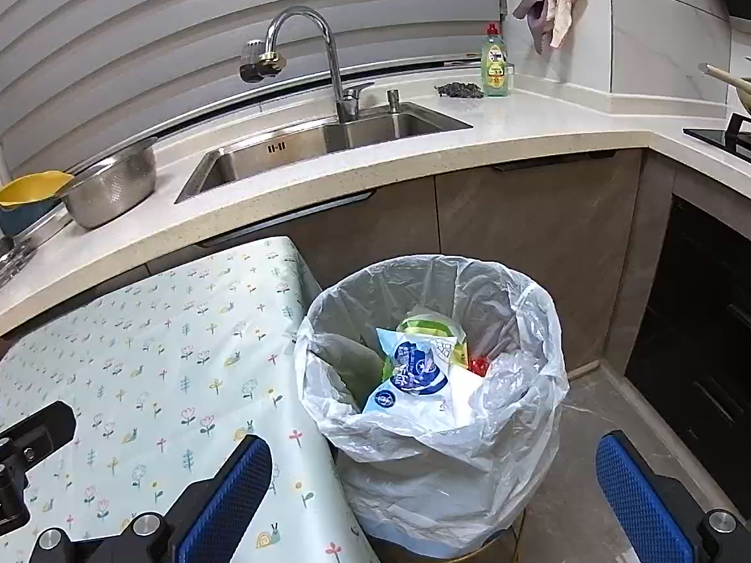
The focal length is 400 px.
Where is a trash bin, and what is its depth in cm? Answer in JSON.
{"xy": [433, 492], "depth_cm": 31.4}
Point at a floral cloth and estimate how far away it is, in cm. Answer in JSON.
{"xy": [173, 366], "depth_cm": 36.6}
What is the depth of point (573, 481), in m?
0.98
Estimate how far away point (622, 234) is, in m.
0.90
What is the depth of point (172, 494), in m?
0.25
